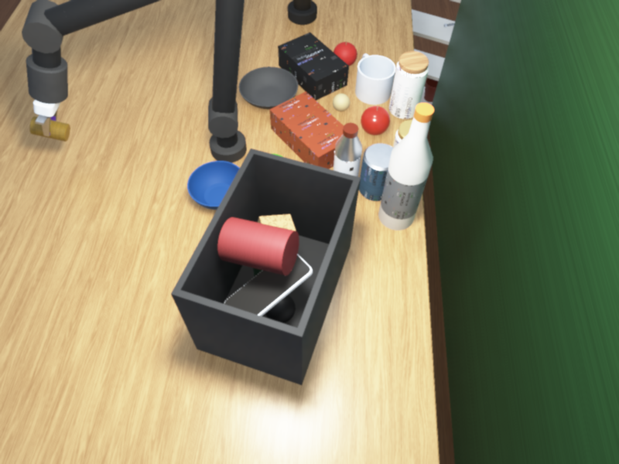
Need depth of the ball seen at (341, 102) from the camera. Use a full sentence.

The ball seen at (341, 102) appears at a camera distance of 122.4cm.

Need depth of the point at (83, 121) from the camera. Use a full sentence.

Along the camera's viewing axis, the point at (83, 121) is 122.7cm out.

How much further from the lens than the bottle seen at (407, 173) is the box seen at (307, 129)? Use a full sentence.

The box seen at (307, 129) is farther from the camera than the bottle seen at (407, 173) by 22.1cm.

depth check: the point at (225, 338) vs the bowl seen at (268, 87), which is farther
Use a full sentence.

For the point at (225, 338) versus the bowl seen at (268, 87), the deeper object is the bowl seen at (268, 87).

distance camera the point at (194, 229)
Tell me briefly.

The camera is separated from the point at (194, 229) by 105.9cm.

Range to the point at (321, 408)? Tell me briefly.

From the lens, the point at (321, 408) is about 86.0cm away.

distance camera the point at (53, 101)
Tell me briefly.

From the lens, the point at (53, 101) is about 99.3cm away.

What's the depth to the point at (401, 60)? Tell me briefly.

The point at (401, 60) is at a depth of 113.7cm.

